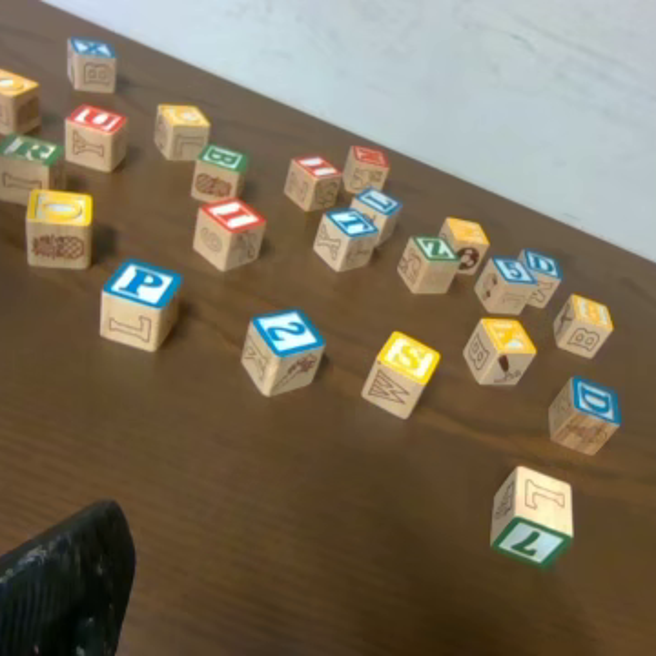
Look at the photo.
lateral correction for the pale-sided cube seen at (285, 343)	left
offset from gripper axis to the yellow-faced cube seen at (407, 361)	left: 0.6 centimetres; down: 7.9 centimetres
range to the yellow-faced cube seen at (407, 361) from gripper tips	22.5 centimetres
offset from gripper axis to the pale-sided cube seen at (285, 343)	left: 6.6 centimetres; down: 6.0 centimetres
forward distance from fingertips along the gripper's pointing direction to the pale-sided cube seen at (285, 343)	19.4 centimetres
